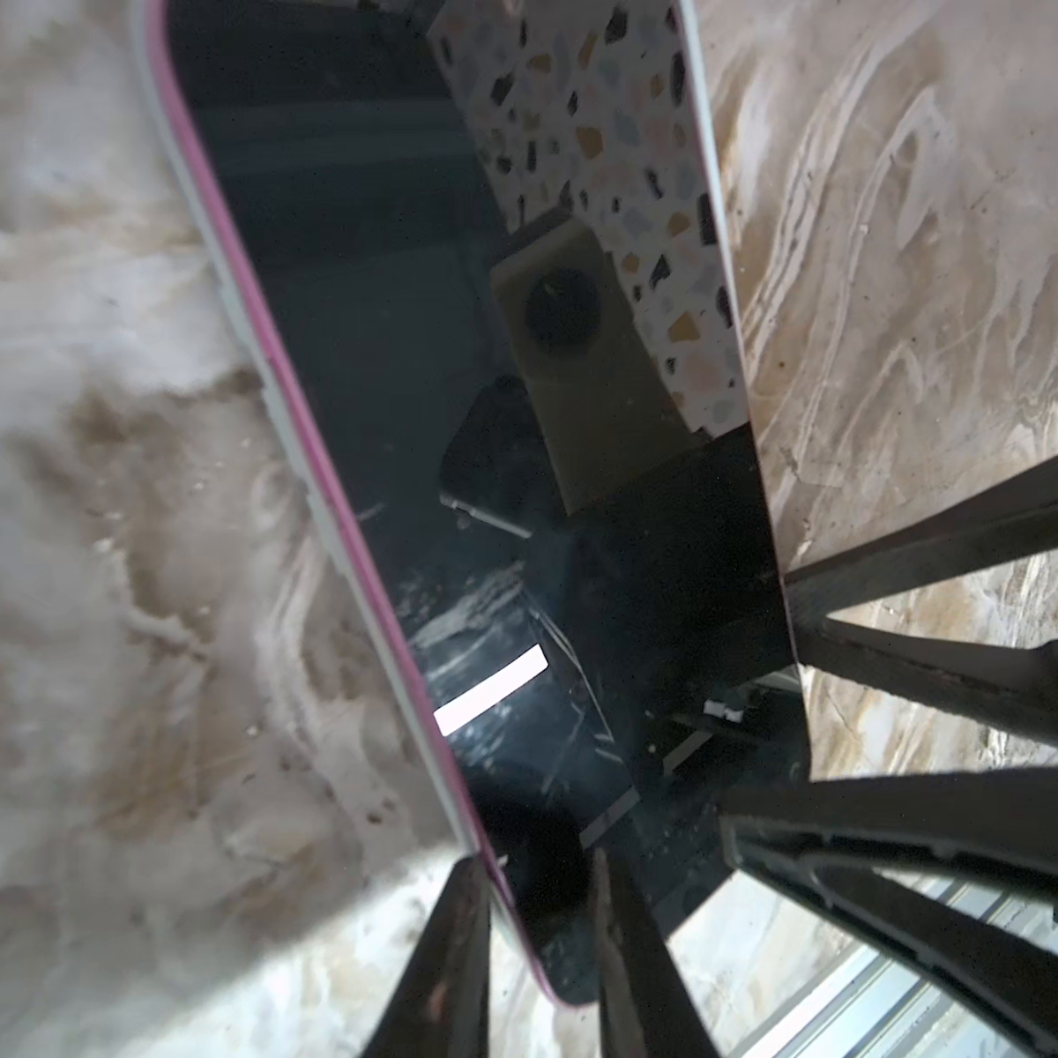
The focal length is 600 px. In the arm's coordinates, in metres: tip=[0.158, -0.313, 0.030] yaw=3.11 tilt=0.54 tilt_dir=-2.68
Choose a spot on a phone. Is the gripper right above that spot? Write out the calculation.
Phone: at (491, 413)
Where the gripper would land: (519, 868)
Error right in the picture ~ -0.001 m
Error up in the picture ~ 0.070 m
Picture right, in the arm's axes = (cos(yaw), sin(yaw)) = (cos(3.11), sin(3.11)) = (-1.000, 0.032)
Picture up, in the arm's axes = (-sin(yaw), cos(yaw)) = (-0.032, -1.000)
Move = error right * picture right + error up * picture up = -0.001 * (-1.000, 0.032) + 0.070 * (-0.032, -1.000) = (-0.001, -0.070) m
Goal = tip + move = (0.158, -0.313) + (-0.001, -0.070) = (0.157, -0.383) m
Length of the move = sqrt((-0.001)**2 + (-0.070)**2) = 0.070 m
Lined up (within 0.02 m)? 0.070 >= 0.02, so no
